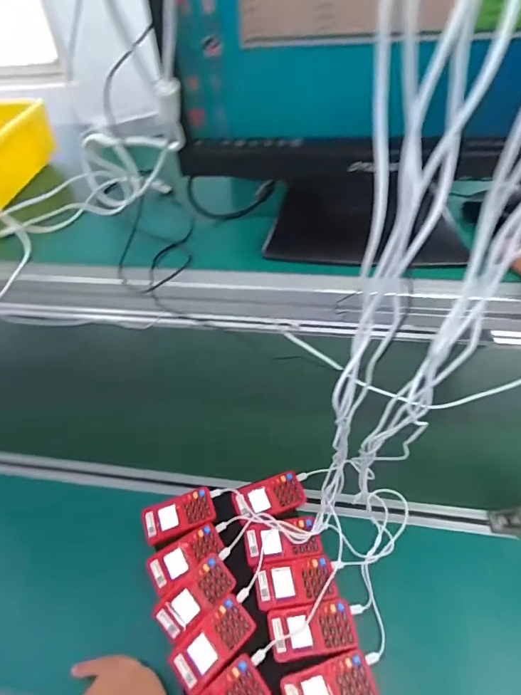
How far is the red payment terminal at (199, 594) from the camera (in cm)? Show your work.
Opposite edges: (159, 626), (226, 567)
Physical size ≈ 13.6 cm
Size in the image = √((226 − 159)² + (626 − 567)²) = 89 px
Focal length ≈ 400 px
Depth = focal length × physical size ÷ size in the image = 400 × 13.6 ÷ 89 = 61.1 cm
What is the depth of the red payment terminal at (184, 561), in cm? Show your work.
Opposite edges: (151, 580), (216, 530)
Physical size ≈ 13.4 cm
Size in the image = √((216 − 151)² + (580 − 530)²) = 82 px
Depth = focal length × physical size ÷ size in the image = 400 × 13.4 ÷ 82 = 65.4 cm
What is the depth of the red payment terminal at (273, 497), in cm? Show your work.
Opposite edges: (235, 510), (303, 487)
Physical size ≈ 12.7 cm
Size in the image = √((303 − 235)² + (510 − 487)²) = 72 px
Depth = focal length × physical size ÷ size in the image = 400 × 12.7 ÷ 72 = 70.6 cm
